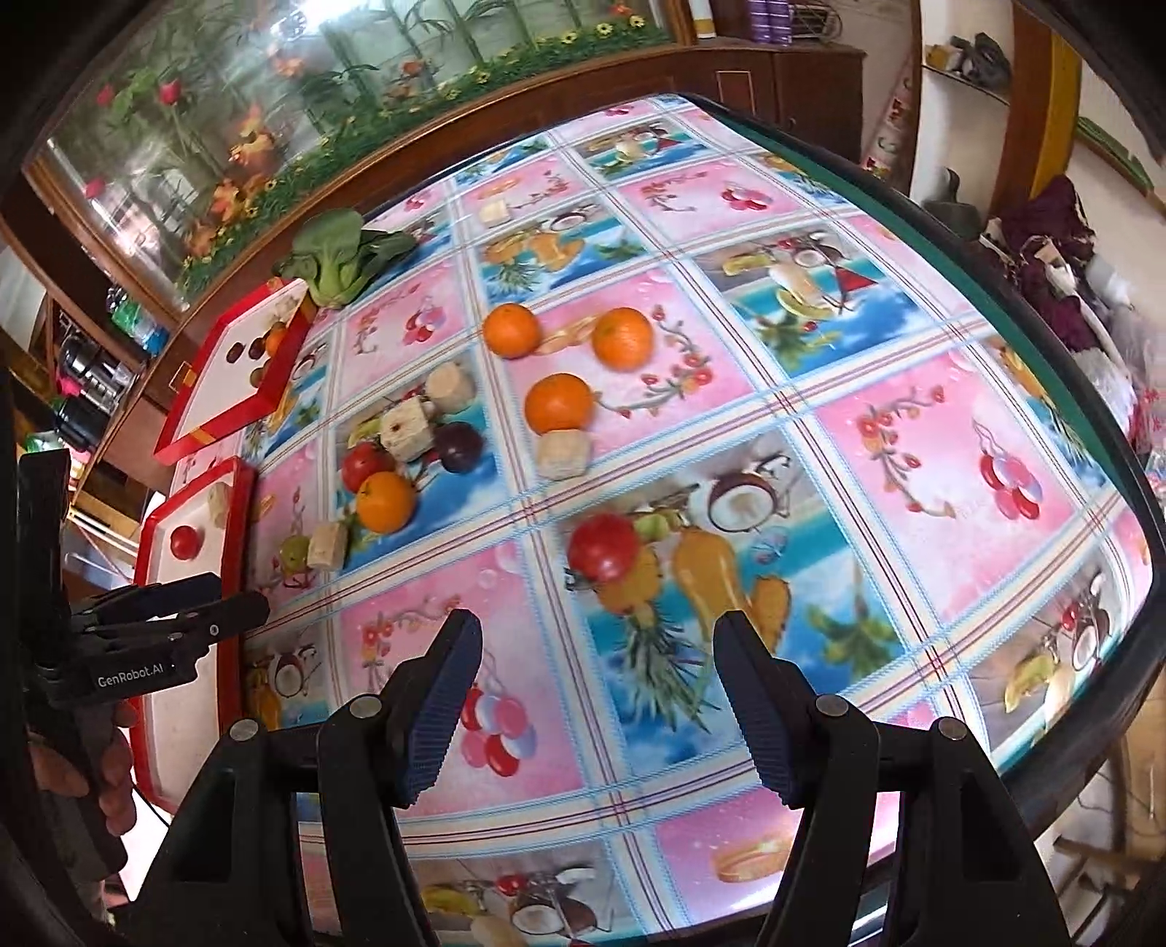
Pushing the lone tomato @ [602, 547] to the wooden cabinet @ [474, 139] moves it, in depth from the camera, farther
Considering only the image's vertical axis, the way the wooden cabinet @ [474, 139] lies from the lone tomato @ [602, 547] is up.
